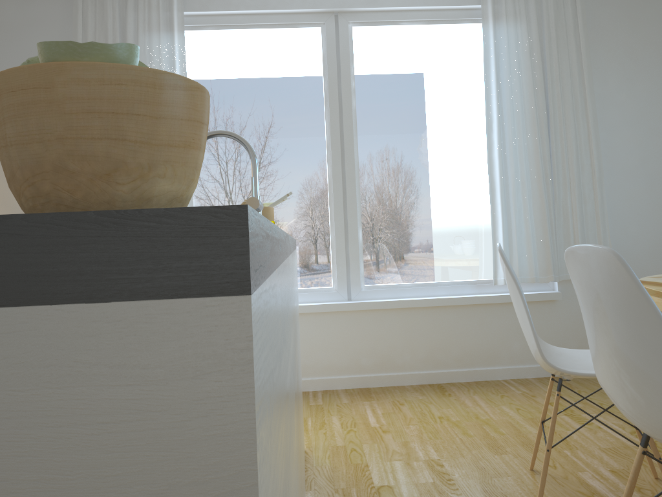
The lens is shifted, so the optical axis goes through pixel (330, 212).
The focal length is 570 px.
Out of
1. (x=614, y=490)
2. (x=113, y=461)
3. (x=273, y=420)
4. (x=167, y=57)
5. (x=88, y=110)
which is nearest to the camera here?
(x=113, y=461)

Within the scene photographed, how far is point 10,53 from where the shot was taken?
3.64 meters

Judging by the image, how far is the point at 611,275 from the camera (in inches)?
48.7

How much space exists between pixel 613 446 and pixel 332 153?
2263mm

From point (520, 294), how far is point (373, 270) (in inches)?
74.0

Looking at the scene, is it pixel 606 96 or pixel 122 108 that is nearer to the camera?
pixel 122 108

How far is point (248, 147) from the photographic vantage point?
114 centimetres

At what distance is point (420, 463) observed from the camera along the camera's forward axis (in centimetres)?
237

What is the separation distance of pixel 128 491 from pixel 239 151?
11.8 feet

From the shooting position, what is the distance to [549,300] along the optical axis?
12.3 ft

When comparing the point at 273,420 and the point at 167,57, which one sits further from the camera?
the point at 167,57

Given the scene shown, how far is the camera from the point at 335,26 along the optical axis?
3.88 metres

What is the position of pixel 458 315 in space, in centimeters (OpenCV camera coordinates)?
(82, 67, 370)

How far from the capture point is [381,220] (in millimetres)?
3799

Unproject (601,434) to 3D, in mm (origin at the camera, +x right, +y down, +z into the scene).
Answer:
(1237, 1015, 2616)

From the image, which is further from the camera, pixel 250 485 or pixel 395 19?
pixel 395 19

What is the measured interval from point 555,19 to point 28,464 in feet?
13.5

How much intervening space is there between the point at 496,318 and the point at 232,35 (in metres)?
2.55

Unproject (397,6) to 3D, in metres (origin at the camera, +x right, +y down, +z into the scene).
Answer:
(0.44, -1.36, 3.79)

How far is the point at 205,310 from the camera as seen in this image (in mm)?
249

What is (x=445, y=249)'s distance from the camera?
3.81m

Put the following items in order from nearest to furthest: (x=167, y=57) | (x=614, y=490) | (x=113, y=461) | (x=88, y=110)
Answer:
(x=113, y=461)
(x=88, y=110)
(x=614, y=490)
(x=167, y=57)

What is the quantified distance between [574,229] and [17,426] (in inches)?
151
